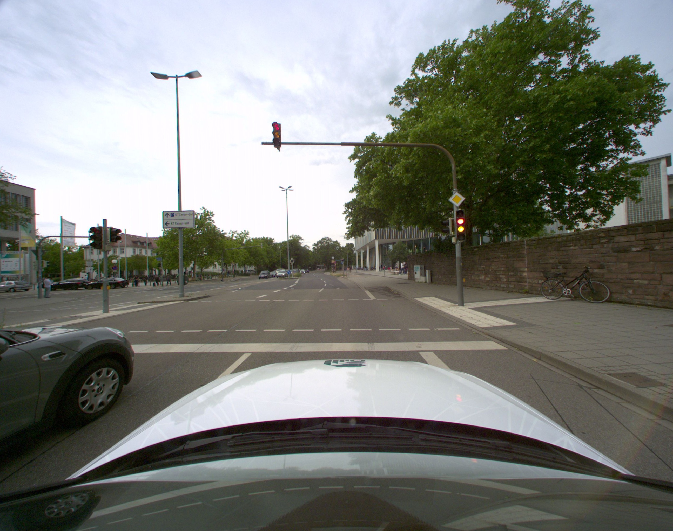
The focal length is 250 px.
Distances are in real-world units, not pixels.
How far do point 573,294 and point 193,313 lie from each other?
43.4 feet

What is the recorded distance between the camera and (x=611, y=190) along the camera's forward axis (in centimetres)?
1416

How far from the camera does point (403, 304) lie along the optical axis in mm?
9961

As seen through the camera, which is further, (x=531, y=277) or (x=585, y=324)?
(x=531, y=277)

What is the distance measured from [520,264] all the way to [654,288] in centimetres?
428

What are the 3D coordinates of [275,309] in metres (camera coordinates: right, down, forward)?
(-2.40, 1.65, 9.23)

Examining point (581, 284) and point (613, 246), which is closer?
point (613, 246)

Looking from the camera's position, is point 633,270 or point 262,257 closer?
point 633,270

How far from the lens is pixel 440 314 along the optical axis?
778cm

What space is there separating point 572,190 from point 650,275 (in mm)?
12123

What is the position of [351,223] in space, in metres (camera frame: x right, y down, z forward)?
(0.81, -3.11, 19.60)

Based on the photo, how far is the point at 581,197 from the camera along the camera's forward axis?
15498 mm

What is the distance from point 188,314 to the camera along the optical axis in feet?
28.2

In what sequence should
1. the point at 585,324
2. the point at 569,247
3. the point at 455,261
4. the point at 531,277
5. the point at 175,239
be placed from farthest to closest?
the point at 175,239 → the point at 455,261 → the point at 531,277 → the point at 569,247 → the point at 585,324

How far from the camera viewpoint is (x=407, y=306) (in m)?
9.44

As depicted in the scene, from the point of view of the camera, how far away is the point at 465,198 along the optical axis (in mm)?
9067

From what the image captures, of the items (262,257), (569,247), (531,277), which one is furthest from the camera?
(262,257)

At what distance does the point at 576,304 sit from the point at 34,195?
8196cm

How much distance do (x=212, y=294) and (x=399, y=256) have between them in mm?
36753

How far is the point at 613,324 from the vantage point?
5304 mm

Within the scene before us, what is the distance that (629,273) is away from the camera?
7.15m

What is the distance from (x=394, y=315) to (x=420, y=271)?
13.4 m

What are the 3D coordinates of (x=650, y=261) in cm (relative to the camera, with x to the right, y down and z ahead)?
(821, -6, 669)
